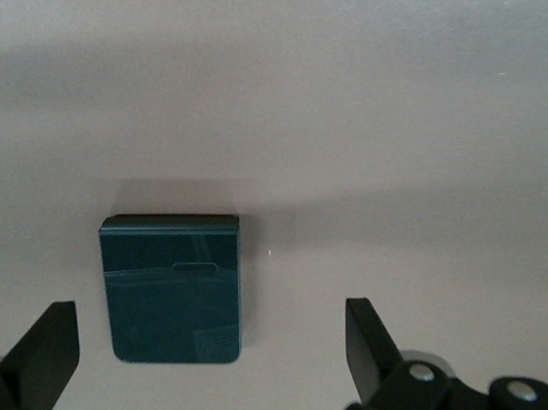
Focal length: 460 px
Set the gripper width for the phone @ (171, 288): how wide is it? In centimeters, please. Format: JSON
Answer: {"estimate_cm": 6.8}
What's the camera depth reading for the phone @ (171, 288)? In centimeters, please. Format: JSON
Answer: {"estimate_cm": 23.3}
